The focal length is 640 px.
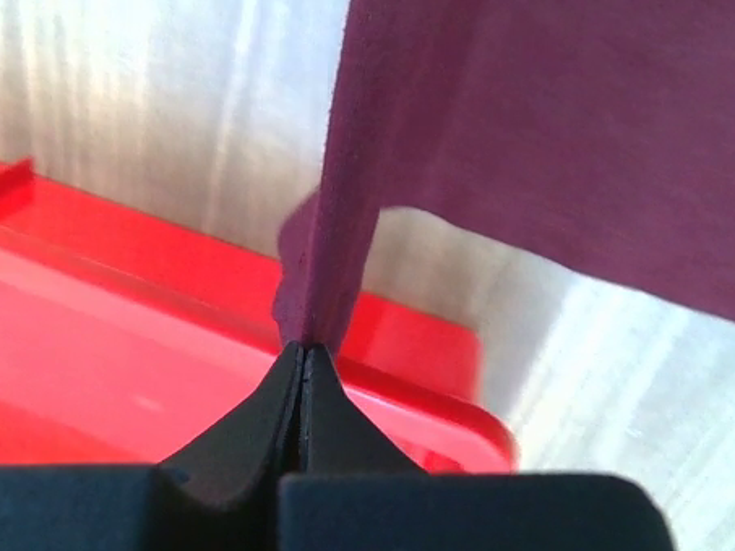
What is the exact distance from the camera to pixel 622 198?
0.22m

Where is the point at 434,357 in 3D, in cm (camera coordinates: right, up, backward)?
(2.4, -3.0, -23.3)

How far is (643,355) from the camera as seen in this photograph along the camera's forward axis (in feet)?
0.82

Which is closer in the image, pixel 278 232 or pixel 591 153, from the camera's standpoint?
pixel 591 153

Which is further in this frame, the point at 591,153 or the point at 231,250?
the point at 231,250

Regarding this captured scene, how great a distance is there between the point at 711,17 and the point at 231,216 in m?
0.18

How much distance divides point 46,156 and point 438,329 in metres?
0.19

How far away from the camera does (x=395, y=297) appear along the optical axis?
0.26 m

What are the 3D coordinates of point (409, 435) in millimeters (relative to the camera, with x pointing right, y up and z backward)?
(13, -48, -193)

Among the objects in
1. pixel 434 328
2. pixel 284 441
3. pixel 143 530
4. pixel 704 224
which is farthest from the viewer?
pixel 434 328

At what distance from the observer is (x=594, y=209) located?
0.729ft

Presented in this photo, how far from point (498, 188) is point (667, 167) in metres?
0.05

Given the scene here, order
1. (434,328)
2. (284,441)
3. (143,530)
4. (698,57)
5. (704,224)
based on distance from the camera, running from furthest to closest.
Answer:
(434,328)
(704,224)
(698,57)
(284,441)
(143,530)

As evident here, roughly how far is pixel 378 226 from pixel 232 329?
3.11 inches

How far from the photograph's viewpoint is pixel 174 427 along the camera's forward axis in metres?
0.34

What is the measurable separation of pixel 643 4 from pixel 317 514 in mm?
200

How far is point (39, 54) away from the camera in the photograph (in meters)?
0.25

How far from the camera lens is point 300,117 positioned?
0.23 m

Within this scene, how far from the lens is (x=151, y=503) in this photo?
3.5 centimetres

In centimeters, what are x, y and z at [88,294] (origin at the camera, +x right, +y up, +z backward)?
(-8.8, -0.6, -19.5)

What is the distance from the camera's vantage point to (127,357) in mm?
318

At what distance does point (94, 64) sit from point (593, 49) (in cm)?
18.3

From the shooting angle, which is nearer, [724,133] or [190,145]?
[724,133]
